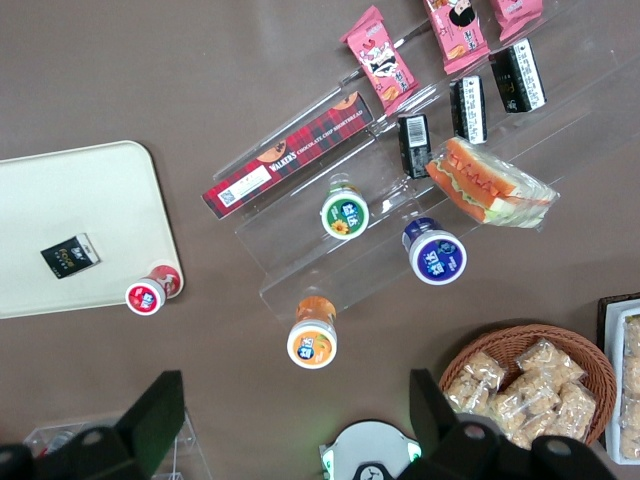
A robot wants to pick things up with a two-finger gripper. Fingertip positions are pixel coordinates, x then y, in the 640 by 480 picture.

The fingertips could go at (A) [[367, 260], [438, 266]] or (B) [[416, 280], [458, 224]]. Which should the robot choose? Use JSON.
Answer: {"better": "B", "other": "finger_hits_object"}

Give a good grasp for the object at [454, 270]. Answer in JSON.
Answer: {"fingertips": [[402, 269], [462, 230]]}

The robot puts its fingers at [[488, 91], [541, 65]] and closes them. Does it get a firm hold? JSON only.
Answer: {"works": true}

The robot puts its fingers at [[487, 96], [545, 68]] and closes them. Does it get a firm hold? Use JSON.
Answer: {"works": true}

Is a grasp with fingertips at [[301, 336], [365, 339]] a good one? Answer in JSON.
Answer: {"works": false, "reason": "finger_hits_object"}

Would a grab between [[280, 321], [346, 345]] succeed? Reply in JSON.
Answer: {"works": true}

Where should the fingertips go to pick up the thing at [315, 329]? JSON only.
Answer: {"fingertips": [[282, 328], [345, 336]]}

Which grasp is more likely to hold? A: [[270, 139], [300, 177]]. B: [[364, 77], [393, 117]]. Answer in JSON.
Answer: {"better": "A", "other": "misses"}

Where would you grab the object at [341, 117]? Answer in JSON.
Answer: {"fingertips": [[274, 137], [300, 176]]}

